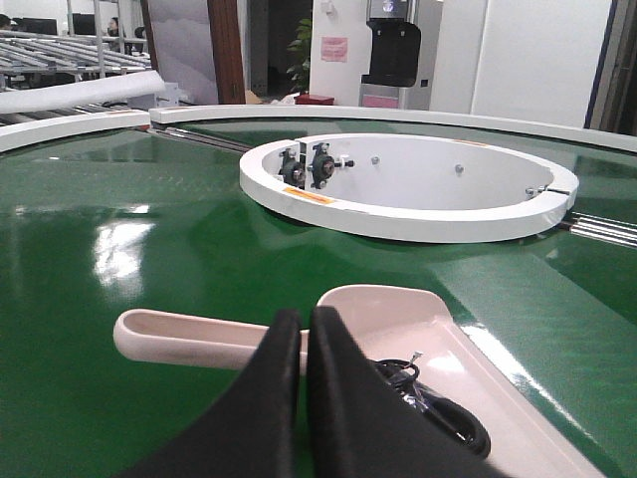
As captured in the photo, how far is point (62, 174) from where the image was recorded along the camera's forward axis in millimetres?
874

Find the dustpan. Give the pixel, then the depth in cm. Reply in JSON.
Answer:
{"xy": [398, 313], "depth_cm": 44.2}

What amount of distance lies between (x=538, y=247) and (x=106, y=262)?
0.537 m

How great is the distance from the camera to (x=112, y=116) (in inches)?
50.69

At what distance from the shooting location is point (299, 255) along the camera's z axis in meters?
0.595

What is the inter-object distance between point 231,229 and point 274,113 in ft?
3.423

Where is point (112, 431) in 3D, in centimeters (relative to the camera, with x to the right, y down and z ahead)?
(-12.3, 13.9, 32.2)

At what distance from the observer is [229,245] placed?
0.615m

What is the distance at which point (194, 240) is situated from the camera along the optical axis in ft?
2.044

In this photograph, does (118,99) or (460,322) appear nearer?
(460,322)

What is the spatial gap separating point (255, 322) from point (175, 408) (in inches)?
4.84

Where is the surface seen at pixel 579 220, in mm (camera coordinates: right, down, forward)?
(427, 5, 768)

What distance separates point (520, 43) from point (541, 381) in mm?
3445

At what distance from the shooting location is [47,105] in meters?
1.588

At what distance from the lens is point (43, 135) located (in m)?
1.088

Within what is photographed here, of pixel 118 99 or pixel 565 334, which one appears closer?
pixel 565 334

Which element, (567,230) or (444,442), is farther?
(567,230)

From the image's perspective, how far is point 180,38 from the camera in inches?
79.77
